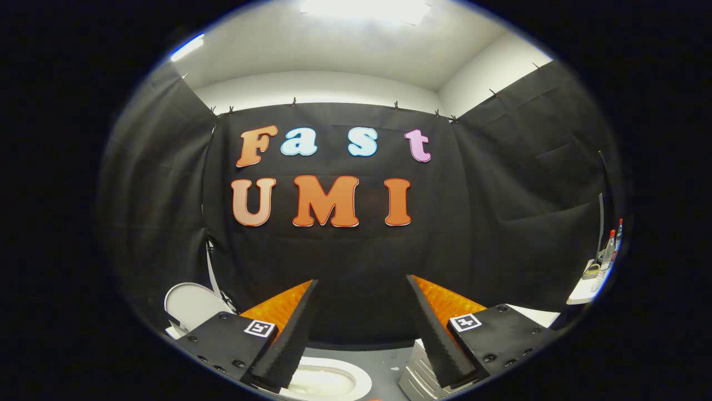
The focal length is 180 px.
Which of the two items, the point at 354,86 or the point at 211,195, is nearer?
the point at 211,195

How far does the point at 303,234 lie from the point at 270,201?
33.5cm

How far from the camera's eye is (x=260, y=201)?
1078 mm

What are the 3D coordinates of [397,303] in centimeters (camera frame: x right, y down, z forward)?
(24.3, 75.8, 108.0)

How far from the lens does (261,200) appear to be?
1.077m

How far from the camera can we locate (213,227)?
103.2cm

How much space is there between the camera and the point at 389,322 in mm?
1066

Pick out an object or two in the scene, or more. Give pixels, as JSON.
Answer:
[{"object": "grey ribbed box", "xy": [418, 375]}, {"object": "white shelf", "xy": [579, 291]}, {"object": "white lid", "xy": [192, 305]}]

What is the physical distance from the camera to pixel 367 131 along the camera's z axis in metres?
1.185

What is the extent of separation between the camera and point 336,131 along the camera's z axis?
1.170 metres

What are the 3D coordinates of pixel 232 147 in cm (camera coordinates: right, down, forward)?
(-100.6, -53.4, 108.4)

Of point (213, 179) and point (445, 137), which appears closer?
point (213, 179)

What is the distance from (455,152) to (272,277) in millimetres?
1740

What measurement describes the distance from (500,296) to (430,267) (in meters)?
0.689

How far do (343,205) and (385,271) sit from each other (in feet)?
1.799

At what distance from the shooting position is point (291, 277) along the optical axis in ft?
3.474

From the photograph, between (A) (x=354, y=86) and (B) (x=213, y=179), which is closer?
(B) (x=213, y=179)

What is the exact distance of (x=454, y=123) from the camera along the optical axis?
138.5 centimetres
